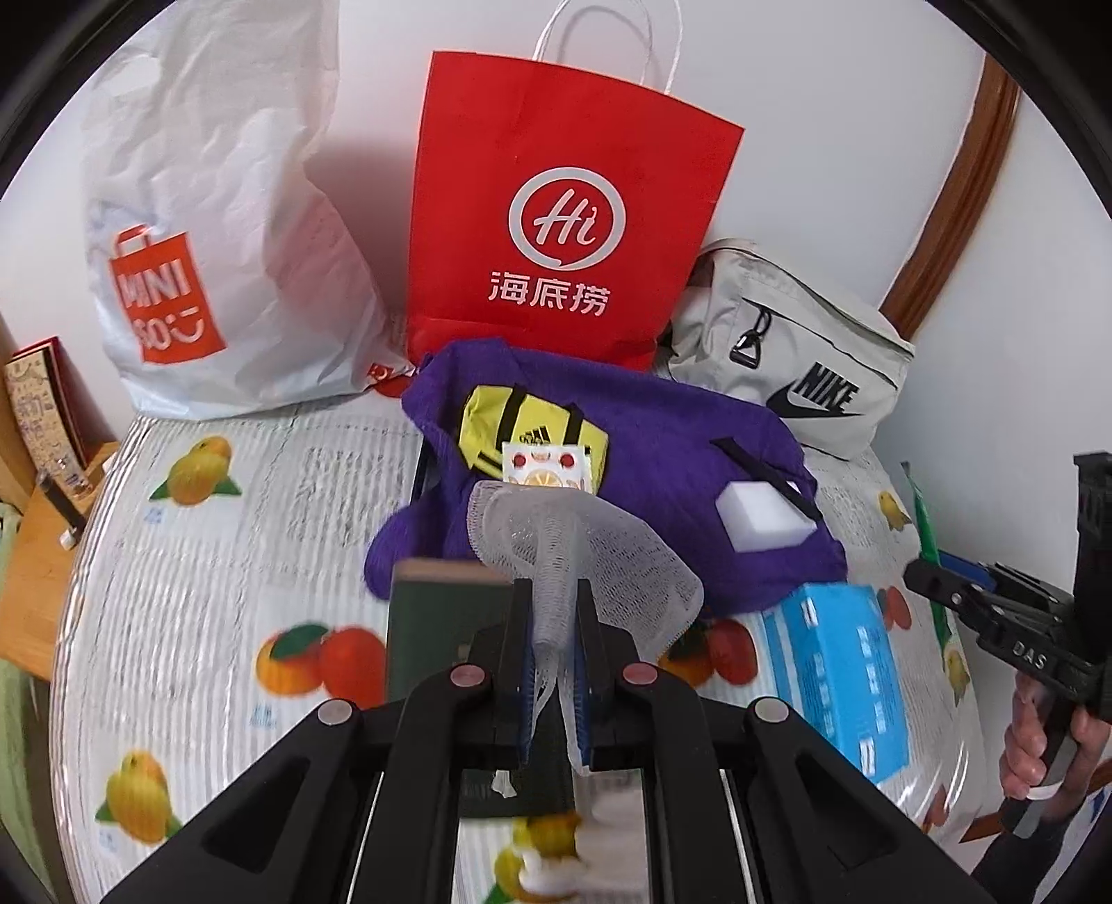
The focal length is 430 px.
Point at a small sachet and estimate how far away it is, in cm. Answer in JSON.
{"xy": [550, 465], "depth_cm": 28.9}
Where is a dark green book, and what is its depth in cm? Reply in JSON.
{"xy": [431, 625], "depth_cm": 17.4}
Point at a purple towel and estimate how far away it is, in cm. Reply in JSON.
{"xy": [667, 446], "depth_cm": 37.0}
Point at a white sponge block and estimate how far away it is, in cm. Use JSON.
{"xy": [765, 517], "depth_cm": 30.4}
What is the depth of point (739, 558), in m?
0.311
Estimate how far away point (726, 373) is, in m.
0.389
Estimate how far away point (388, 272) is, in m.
0.374
